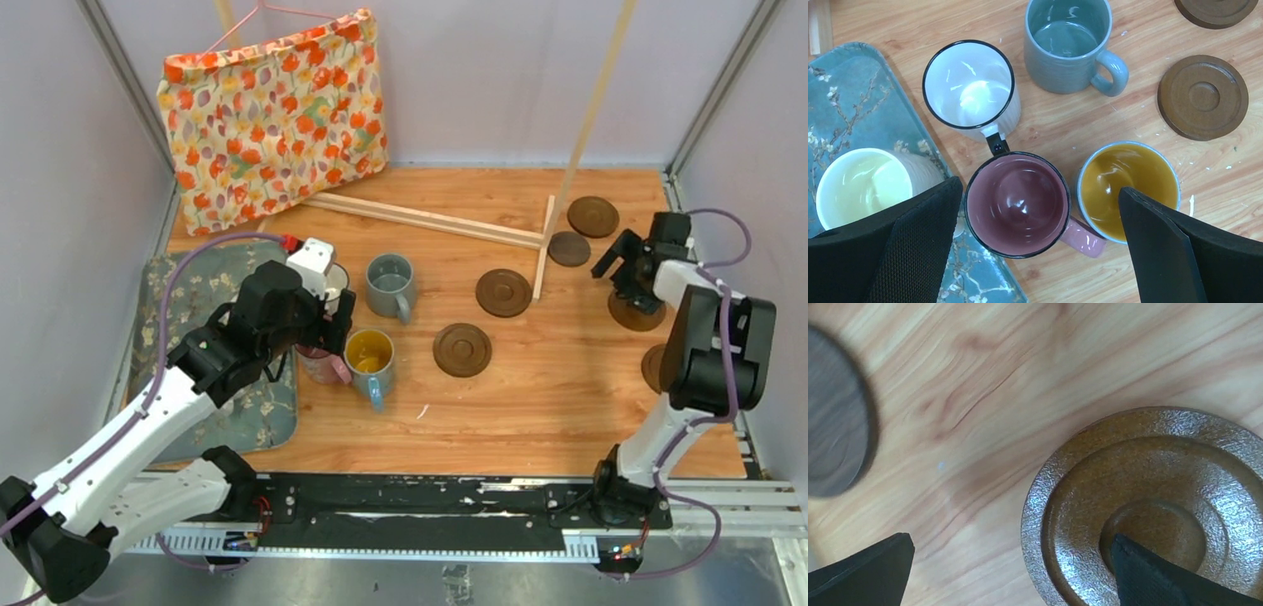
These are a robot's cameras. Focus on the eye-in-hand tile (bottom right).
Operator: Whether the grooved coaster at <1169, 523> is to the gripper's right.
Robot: yes
